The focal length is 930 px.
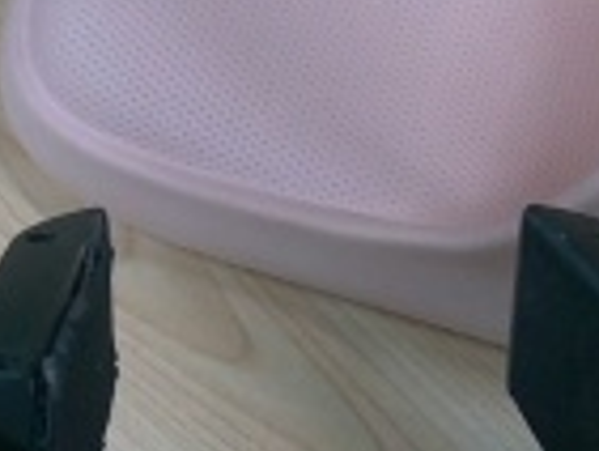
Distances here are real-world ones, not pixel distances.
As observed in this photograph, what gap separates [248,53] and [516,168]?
61 mm

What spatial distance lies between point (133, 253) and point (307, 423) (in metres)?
0.056

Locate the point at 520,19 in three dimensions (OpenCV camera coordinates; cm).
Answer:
(4.7, -4.4, 20.0)

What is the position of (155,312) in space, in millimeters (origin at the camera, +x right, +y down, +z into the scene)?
(-33, 20, 209)

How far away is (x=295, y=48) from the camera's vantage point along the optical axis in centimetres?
19.8

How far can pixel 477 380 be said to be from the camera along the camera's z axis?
0.204 meters

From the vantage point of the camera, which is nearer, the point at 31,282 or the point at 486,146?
the point at 31,282

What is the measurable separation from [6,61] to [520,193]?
0.375 feet

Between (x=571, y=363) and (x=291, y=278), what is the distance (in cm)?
11.3

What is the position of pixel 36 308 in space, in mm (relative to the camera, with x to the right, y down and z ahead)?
(-24, 7, 81)

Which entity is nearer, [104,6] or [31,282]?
[31,282]

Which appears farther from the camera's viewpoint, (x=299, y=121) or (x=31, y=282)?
(x=299, y=121)

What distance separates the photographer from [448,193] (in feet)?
0.617

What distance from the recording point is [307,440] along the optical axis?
0.200 metres

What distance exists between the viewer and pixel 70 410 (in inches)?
3.05

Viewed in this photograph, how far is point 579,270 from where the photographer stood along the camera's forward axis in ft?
0.299

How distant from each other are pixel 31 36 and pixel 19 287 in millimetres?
128

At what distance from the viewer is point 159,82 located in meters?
0.195

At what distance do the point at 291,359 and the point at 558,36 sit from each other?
0.295ft

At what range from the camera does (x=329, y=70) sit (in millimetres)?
196

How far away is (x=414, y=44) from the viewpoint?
19.8 cm
